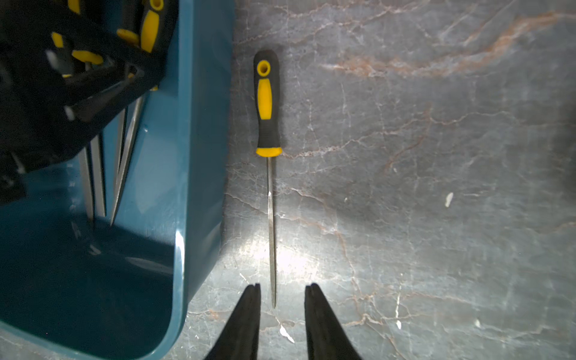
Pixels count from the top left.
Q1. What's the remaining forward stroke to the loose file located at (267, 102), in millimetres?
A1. 71 millimetres

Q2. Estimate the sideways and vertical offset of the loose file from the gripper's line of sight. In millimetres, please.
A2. 11 millimetres left, 71 millimetres up

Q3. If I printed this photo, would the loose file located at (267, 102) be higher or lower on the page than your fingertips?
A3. higher

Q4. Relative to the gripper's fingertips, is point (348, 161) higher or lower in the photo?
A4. higher

